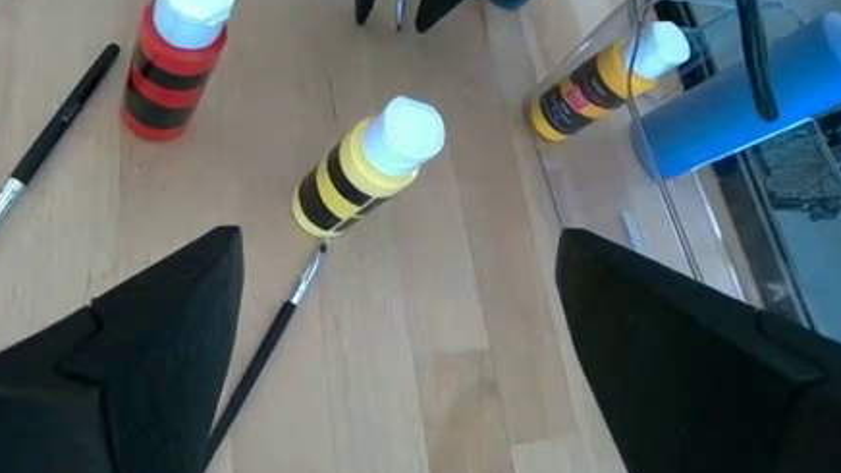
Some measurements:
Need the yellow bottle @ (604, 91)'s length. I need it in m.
0.105 metres.
